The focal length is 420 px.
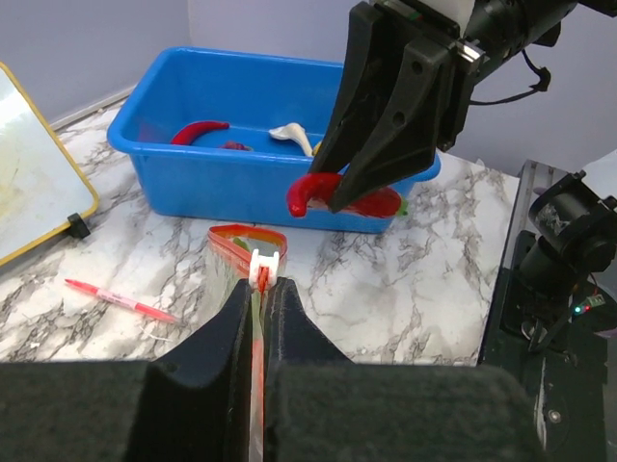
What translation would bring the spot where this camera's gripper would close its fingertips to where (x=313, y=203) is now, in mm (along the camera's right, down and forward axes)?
(19, -39, 134)

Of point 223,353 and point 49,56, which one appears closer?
point 223,353

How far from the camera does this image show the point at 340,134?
0.284m

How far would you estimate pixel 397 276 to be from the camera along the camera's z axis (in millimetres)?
531

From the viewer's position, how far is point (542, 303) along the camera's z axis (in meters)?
0.511

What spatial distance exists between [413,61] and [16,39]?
2.100 ft

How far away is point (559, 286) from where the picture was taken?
1.659 feet

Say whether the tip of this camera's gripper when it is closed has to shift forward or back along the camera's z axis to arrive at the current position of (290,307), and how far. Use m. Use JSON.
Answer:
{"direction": "back", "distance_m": 0.036}

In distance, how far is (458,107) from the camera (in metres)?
0.257

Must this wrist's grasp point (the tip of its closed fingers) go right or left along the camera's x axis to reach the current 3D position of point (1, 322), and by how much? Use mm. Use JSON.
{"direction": "left", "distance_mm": 300}

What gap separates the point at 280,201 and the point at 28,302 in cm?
30.5

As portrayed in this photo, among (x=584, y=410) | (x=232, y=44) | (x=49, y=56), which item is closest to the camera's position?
(x=584, y=410)

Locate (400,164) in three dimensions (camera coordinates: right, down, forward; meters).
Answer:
(0.061, -0.045, 0.285)

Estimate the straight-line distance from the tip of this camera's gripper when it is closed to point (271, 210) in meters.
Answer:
0.397

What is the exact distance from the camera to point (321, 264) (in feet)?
1.737

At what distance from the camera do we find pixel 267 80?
27.31 inches

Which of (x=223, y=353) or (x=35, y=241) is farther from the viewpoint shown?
(x=35, y=241)

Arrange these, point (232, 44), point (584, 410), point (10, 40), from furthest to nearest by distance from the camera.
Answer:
point (232, 44)
point (10, 40)
point (584, 410)

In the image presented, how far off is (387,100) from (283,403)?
28.0 centimetres

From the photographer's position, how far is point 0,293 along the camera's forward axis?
0.431 m

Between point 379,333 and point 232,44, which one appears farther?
point 232,44

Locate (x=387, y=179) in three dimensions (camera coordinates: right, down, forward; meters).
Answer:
(0.053, -0.035, 0.290)

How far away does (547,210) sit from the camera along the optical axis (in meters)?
0.467

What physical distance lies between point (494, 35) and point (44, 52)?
67.4 cm

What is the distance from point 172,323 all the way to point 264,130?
42.0cm

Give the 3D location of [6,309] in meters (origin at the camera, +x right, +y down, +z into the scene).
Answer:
(-0.319, 0.083, 0.418)

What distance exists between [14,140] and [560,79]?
0.778 meters
